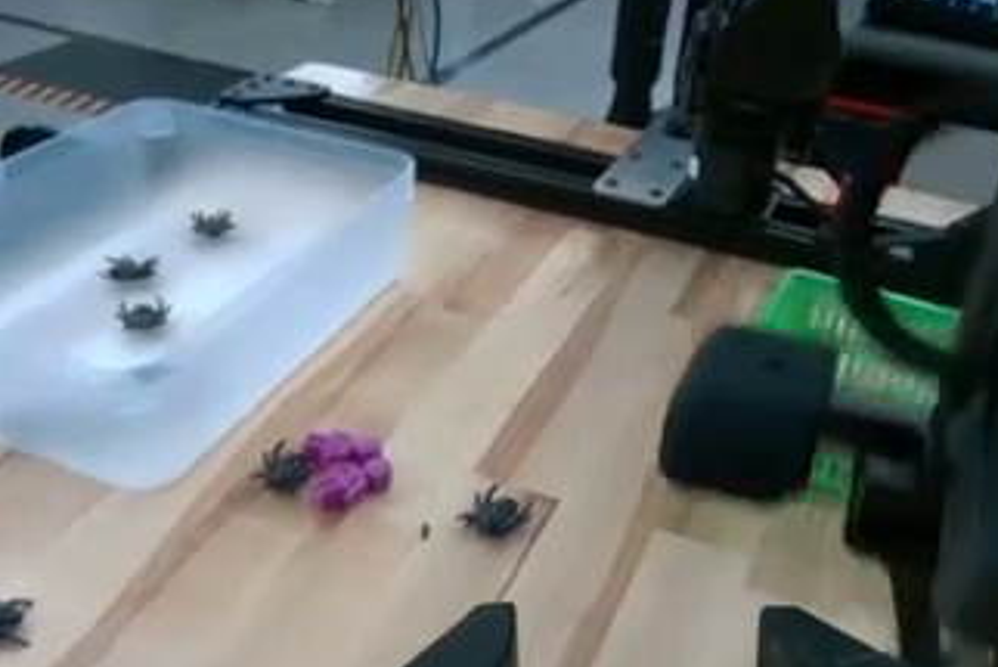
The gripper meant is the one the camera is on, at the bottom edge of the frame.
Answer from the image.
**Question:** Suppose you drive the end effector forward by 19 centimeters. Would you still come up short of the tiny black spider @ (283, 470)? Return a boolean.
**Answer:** True

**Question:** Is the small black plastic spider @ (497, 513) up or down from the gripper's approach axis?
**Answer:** You'd move down.

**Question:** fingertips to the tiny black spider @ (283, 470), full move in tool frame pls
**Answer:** It's 13 centimeters to the left, 9 centimeters down and 32 centimeters forward in the gripper's frame.

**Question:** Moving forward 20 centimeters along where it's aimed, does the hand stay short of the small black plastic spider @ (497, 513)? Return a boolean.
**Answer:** True

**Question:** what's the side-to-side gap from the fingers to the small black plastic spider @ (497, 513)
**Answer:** 3 centimeters to the left.

